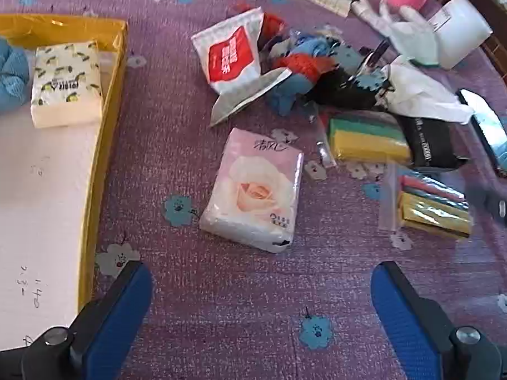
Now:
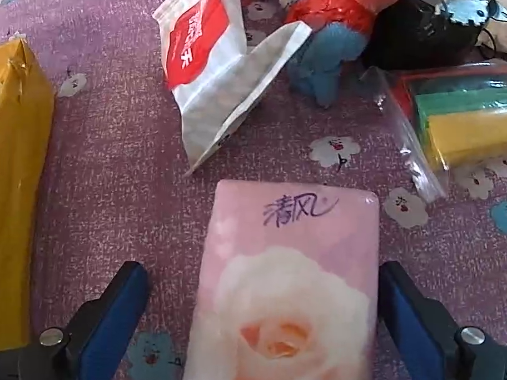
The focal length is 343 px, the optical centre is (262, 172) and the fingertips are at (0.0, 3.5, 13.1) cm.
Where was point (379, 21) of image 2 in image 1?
[321, 78]
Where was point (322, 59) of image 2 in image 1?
[288, 89]
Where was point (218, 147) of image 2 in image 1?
[227, 118]
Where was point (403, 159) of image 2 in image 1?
[318, 147]
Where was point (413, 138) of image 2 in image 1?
[325, 139]
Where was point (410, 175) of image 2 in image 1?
[320, 156]
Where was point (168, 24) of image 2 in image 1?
[203, 46]
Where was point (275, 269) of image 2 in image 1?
[257, 164]
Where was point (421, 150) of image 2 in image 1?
[328, 145]
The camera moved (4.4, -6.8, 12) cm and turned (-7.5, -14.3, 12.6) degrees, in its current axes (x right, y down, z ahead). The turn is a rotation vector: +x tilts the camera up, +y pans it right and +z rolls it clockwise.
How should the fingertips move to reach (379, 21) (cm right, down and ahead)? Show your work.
Same point in image 1: (321, 78)
Lens distortion: too large to triangulate
Estimated depth: about 13.7 cm
Right of the camera: about 5.3 cm
Down from the camera: about -6.8 cm
From the fingertips = (right, down, depth) - fingertips = (5.3, -6.8, 13.7) - (0.0, 3.5, 13.1) = (5.3, -10.3, 0.6) cm
Between the fingers? no
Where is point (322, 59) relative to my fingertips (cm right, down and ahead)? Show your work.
Same point in image 1: (288, 89)
Lens distortion: small
Without the rotation = (288, 89) rotated by (7.5, 14.3, -12.6) degrees = (354, 21)
Shift in y = 21 - 59 = -38 px
Pixels from centre = 21 - 172 = -151 px
Depth = (focal length * move down - pixels from centre * move ahead) / shift = (343 * (-6.8) - (-151) * 12) / (-38) = (-2332.4 - (-1812)) / (-38) = -520.4 / (-38) = 13.7 cm
Right of the camera: about 2.5 cm
Down from the camera: about -4.8 cm
From the fingertips = (right, down, depth) - fingertips = (2.5, -4.8, 13.7) - (0.0, 3.5, 13.1) = (2.5, -8.3, 0.6) cm
Between the fingers? no
